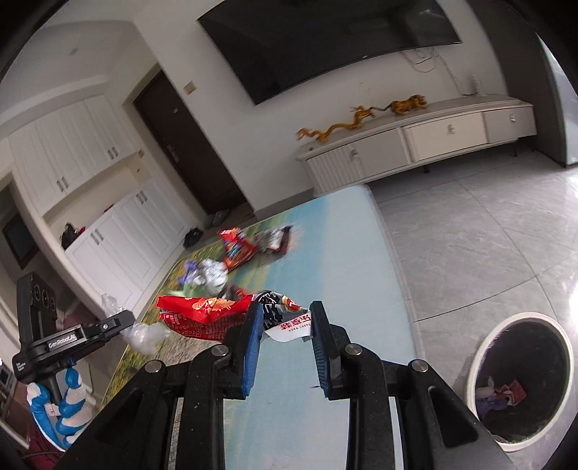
**Depth-wise, the spot at pixel <128, 133> or the spot at pixel <432, 151>: which comes first? Reply in plain English.**
Comparing the spot at pixel <128, 133> with the spot at pixel <432, 151>, the nearer to the camera is the spot at pixel <432, 151>.

**Depth-wise, the spot at pixel <207, 93> or the spot at pixel <317, 345>: which comes first? Reply in plain English.**
Comparing the spot at pixel <207, 93> with the spot at pixel <317, 345>, the nearer to the camera is the spot at pixel <317, 345>.

**Depth-wise, the spot at pixel <259, 65> or the spot at pixel <184, 242>: which comes first? Reply in plain English.**
Comparing the spot at pixel <259, 65> with the spot at pixel <184, 242>, the nearer to the camera is the spot at pixel <259, 65>.

**The spot at pixel <273, 135> closer than 1 metre to the lens?**
No

**What's the as-the-crow-flies distance from the spot at pixel <273, 135> to the spot at pixel <317, 345>? Reply in plain English.**
Between the spot at pixel <273, 135> and the spot at pixel <317, 345>, the distance is 1.57 metres.

